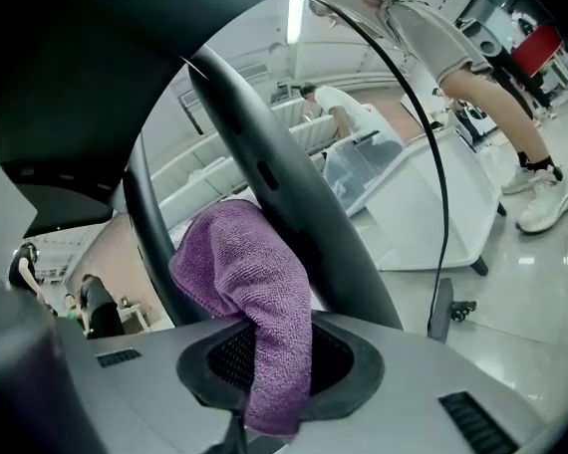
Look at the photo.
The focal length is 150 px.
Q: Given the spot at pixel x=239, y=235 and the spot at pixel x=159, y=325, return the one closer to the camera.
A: The spot at pixel x=239, y=235
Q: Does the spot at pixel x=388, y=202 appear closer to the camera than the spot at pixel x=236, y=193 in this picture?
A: Yes
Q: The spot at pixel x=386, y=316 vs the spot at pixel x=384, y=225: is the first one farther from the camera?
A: No
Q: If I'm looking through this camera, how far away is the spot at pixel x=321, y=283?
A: Around 104 millimetres
